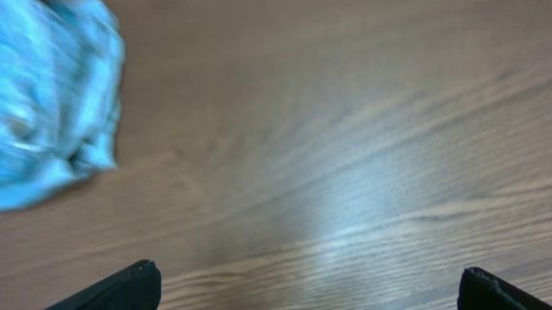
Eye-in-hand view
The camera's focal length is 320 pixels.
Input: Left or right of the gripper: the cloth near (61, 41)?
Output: Left
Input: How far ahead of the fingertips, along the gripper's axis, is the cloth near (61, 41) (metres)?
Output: 0.240 m
